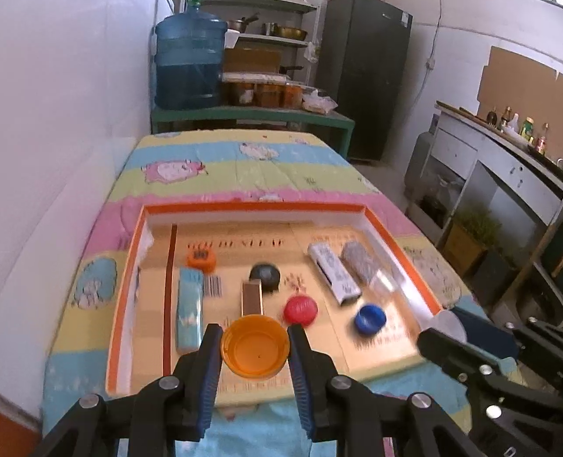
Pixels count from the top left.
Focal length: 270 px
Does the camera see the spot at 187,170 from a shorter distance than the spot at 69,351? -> No
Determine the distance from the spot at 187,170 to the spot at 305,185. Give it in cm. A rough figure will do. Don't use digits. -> Twenty-one centimetres
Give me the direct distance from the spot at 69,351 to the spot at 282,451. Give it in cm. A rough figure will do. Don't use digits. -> Nineteen centimetres
